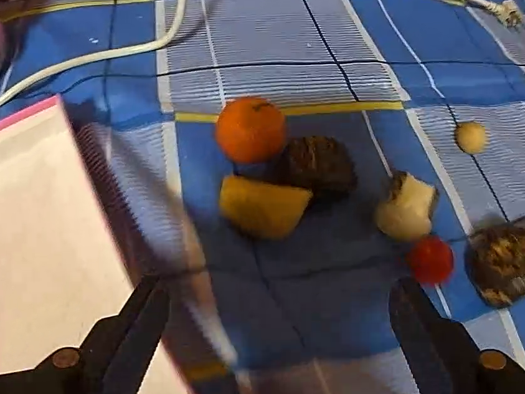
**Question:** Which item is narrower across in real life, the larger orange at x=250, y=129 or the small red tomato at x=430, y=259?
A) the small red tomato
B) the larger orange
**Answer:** A) the small red tomato

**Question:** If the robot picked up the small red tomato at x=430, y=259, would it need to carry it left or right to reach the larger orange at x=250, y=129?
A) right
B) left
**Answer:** B) left

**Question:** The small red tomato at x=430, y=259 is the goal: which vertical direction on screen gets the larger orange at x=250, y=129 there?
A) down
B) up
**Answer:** A) down

